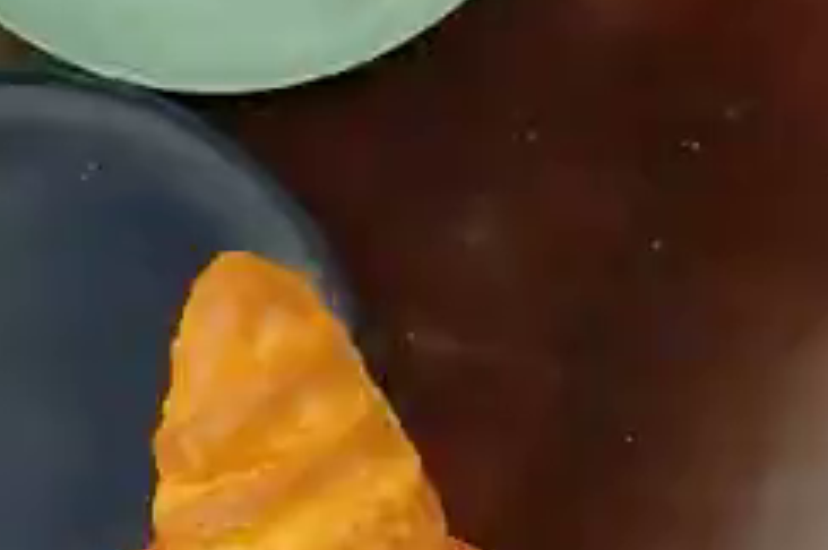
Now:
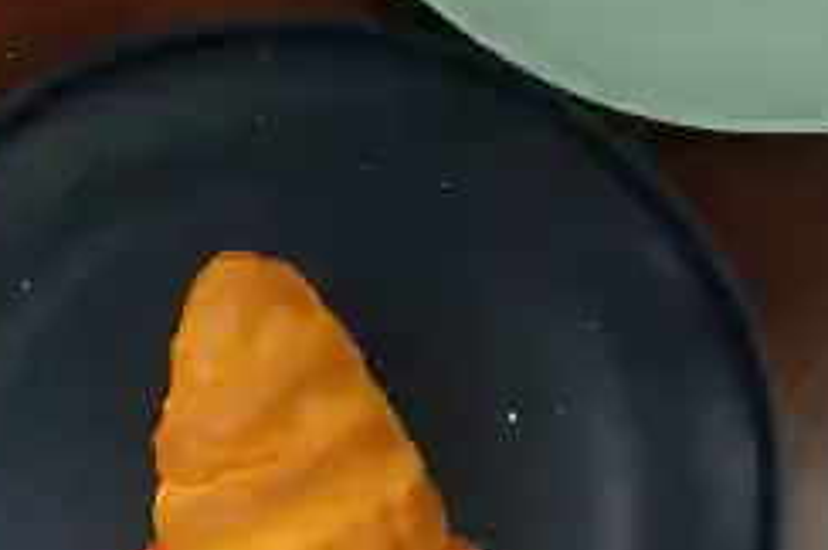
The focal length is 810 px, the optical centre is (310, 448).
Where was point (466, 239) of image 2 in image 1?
[114, 194]
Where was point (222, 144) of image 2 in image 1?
out of view
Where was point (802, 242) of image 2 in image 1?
[355, 157]
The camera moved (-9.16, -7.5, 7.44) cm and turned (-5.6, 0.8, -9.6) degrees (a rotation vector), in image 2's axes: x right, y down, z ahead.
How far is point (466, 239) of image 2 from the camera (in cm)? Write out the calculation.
Same point in image 1: (114, 194)
Lens distortion: small
Corrected for the turn = (114, 194) rotated by (5.6, -0.8, 9.6) degrees = (148, 71)
Parallax in x = 148 − 466 = -318 px
Pixels from centre = 148 − 310 = -162 px
Depth = (focal length × move right − pixels from centre × move ahead) ÷ parallax = (810 × (-9.16) − (-162) × 7.44) ÷ (-318) = (-7419.6 − (-1205.28)) ÷ (-318) = -6214.32 ÷ (-318) = 19.5 cm
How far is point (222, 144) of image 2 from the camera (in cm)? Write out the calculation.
Same point in image 1: out of view, so can't triangulate
Depth ≈ 19.5 cm
